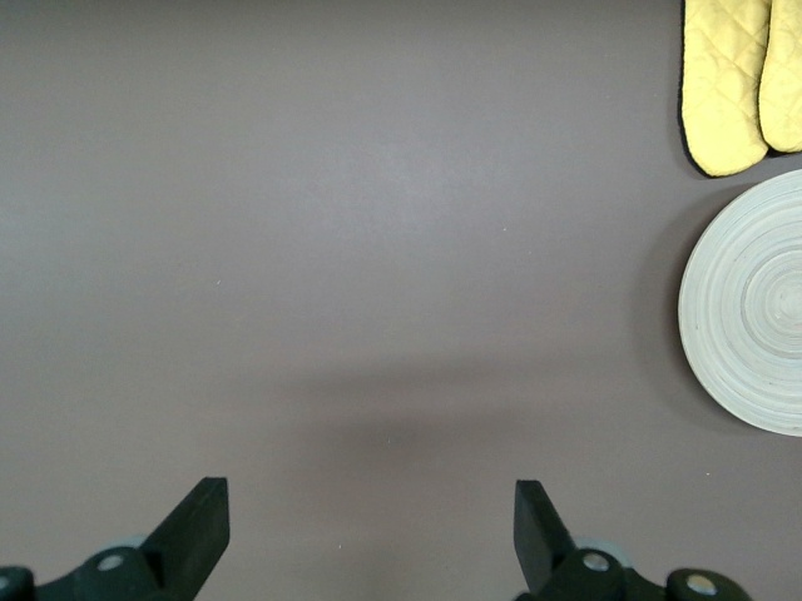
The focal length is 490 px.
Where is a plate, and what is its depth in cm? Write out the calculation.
Position in the image: (752, 302)
Opposite edges: (739, 195), (739, 418)
Size in pixels = 418 - 195 = 223 px
Actual size ≈ 24.7 cm
Depth = focal length × actual size / size in pixels = 490 × 24.7 / 223 = 54.3 cm
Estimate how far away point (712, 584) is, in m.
0.094
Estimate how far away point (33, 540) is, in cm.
60.8
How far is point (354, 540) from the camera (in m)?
0.596
